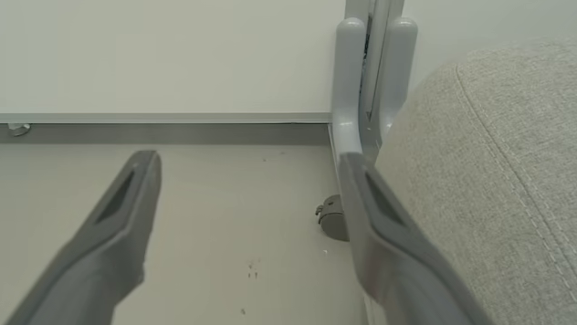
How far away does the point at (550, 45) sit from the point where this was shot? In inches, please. roughly 12.7 inches
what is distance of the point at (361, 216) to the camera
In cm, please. roughly 9.4 centimetres
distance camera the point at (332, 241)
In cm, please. roughly 61.6 centimetres
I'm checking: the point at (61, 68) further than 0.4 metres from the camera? yes
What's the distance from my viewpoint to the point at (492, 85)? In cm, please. roughly 30.2 centimetres
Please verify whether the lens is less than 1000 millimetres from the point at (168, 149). yes
